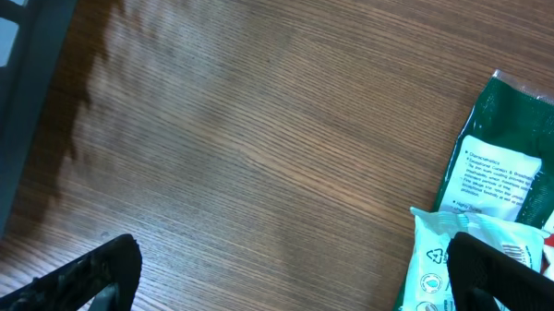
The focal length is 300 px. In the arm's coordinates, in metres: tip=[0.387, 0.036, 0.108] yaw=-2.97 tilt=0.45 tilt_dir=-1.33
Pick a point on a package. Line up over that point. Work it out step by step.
Package: at (515, 238)
Spot straight below the gripper: (301, 192)
Error right in the picture ≈ 0.134 m
Error up in the picture ≈ -0.023 m
Picture right, in the arm's axes = (cos(yaw), sin(yaw)) = (cos(-2.97), sin(-2.97)) = (-0.985, -0.171)
Picture up, in the arm's axes = (-sin(yaw), cos(yaw)) = (0.171, -0.985)
Move = error right × picture right + error up × picture up = 0.134 × (-0.985, -0.171) + (-0.023) × (0.171, -0.985) = (-0.136, 0.000) m
New position = tip + move = (0.387, 0.036) + (-0.136, 0.000) = (0.251, 0.036) m
Length of the move = √((-0.136)² + 0.000²) = 0.136 m
Lined up before the move (within 0.02 m)? 0.136 ≥ 0.02, so no
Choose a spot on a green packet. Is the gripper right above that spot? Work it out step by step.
Green packet: at (518, 172)
Spot straight below the gripper: (301, 192)
Error right in the picture ≈ 0.146 m
Error up in the picture ≈ 0.016 m
Picture right, in the arm's axes = (cos(yaw), sin(yaw)) = (cos(-2.97), sin(-2.97)) = (-0.985, -0.171)
Picture up, in the arm's axes = (-sin(yaw), cos(yaw)) = (0.171, -0.985)
Move = error right × picture right + error up × picture up = 0.146 × (-0.985, -0.171) + 0.016 × (0.171, -0.985) = (-0.141, -0.041) m
New position = tip + move = (0.387, 0.036) + (-0.141, -0.041) = (0.246, -0.005) m
Length of the move = √((-0.141)² + (-0.041)²) = 0.147 m
Lined up (within 0.02 m)? 0.147 ≥ 0.02, so no
